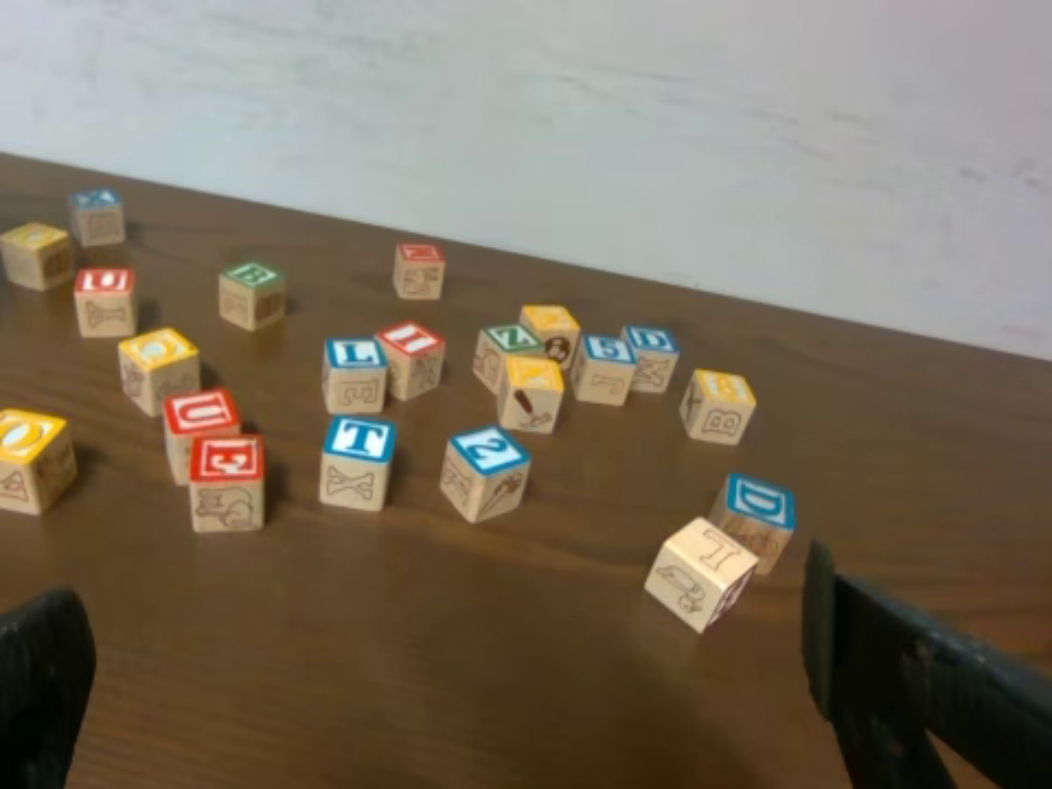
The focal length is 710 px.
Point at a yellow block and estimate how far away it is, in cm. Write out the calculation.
Pixel: (156, 349)
Edges: (129, 358), (186, 339)
Apparent span = √((186 - 129)² + (358 - 339)²) = 60 px
Physical span ≈ 2.9 cm
Distance = focal length × physical span / apparent span = 710 × 2.9 / 60 = 34.3 cm
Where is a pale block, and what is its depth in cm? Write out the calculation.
Pixel: (356, 456)
Edges: (349, 507), (363, 419)
Apparent span = √((363 - 349)² + (507 - 419)²) = 89 px
Physical span ≈ 4.1 cm
Distance = focal length × physical span / apparent span = 710 × 4.1 / 89 = 32.7 cm
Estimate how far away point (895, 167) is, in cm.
52.0
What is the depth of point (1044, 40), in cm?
46.4
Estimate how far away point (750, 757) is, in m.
0.253
